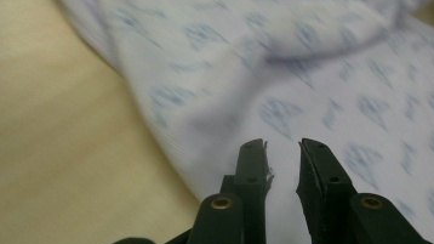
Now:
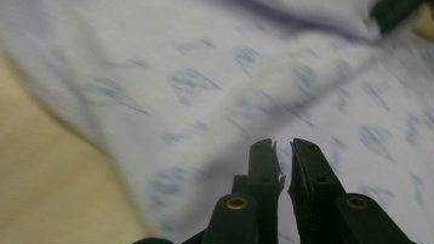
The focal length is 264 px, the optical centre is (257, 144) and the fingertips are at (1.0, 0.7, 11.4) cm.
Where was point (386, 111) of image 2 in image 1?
[387, 86]
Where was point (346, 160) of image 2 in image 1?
[340, 120]
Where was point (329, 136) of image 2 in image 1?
[326, 97]
